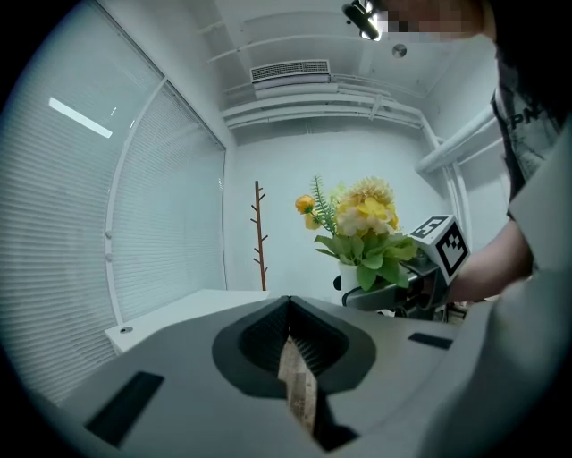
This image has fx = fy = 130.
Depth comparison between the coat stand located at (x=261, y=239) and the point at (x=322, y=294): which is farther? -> point at (x=322, y=294)
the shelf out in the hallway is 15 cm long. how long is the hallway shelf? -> 15 cm
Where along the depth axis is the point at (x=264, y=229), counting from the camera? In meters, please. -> 1.59
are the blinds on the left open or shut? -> the blinds look lowered and shut.
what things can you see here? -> there's a bunch of yellow and white flowers with green leaves, a brown wooden coat stand, window blinds, a ceiling vent, a person and some gripper parts.
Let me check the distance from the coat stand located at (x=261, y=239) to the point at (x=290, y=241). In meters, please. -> 0.43
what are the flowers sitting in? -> the flowers are in a white pot.
